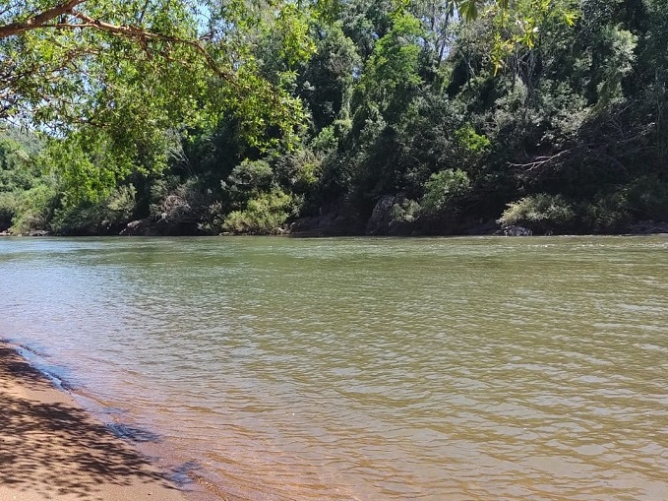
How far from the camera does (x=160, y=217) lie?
62.9m

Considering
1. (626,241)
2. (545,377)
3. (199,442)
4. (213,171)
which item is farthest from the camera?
(213,171)

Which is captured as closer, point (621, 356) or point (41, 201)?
point (621, 356)

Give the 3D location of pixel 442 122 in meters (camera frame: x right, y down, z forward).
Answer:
(8.26, -9.76, 45.80)

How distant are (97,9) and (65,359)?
5.54m

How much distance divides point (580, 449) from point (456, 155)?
40929 mm

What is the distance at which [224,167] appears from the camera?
2546 inches

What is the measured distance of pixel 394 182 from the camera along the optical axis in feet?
159

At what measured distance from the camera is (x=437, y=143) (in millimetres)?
45490

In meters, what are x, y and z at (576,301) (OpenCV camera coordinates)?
(5.12, 1.08, 12.72)

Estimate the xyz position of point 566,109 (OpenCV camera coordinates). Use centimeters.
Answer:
(1536, -931, 3976)

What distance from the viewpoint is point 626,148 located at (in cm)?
3784

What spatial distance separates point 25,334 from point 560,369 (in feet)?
32.0

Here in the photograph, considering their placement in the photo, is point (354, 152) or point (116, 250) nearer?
point (116, 250)

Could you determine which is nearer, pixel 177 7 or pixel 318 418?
pixel 318 418

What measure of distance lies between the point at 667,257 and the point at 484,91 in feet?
96.0

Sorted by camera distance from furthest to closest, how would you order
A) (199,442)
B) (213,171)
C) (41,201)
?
1. (41,201)
2. (213,171)
3. (199,442)

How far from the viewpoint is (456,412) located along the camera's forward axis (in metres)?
6.24

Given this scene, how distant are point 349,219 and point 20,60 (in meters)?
43.1

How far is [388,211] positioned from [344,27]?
27539 mm

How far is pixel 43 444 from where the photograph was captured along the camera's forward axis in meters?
5.28

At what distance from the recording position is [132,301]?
15.5 meters

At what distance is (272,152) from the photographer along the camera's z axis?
31.7 feet
